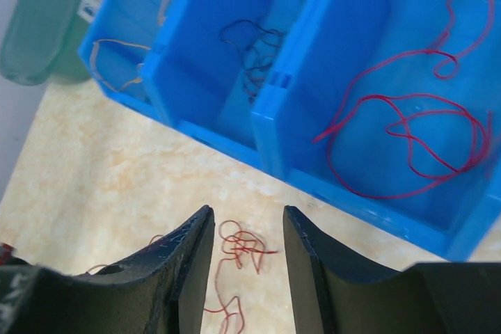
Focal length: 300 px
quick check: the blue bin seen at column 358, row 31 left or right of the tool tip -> Right, judging by the image.
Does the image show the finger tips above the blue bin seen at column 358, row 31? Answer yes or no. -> No.
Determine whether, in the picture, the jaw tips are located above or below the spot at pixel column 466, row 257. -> The jaw tips appear above the spot at pixel column 466, row 257 in the picture.
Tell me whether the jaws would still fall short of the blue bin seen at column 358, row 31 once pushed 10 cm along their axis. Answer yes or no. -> Yes.
